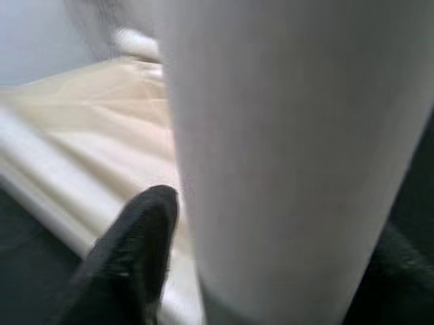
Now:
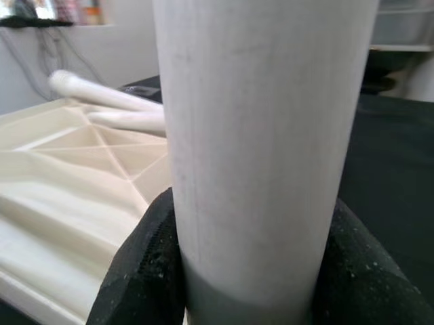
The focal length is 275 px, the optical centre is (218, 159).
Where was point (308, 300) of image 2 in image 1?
on the gripper
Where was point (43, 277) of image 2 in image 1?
hidden
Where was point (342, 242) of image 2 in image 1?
on the gripper
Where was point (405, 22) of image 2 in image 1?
out of view
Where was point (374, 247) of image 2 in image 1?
on the gripper
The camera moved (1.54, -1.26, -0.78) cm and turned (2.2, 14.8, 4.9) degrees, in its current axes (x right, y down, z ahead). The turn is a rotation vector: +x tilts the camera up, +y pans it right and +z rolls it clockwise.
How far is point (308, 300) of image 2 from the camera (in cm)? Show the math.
In image 1: it moves with the camera, so can't triangulate
Depth by eye ≈ 6.4 cm
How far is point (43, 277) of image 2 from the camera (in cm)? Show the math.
In image 1: hidden, so can't triangulate
Depth by eye ≈ 15.3 cm
